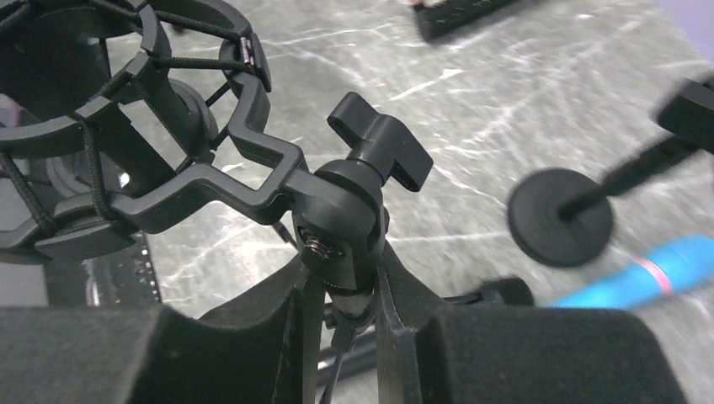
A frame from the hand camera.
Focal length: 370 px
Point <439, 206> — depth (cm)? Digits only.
41
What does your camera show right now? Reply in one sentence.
Your dark gripper fingers are closed around a black microphone shock mount with elastic cords, above a grey marbled surface with other black items and a blue cylindrical object on it.
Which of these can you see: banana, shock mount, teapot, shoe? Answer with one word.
Shock mount
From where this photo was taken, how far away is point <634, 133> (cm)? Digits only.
42
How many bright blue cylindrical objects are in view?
Just one
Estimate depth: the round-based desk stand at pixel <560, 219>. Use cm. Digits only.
38
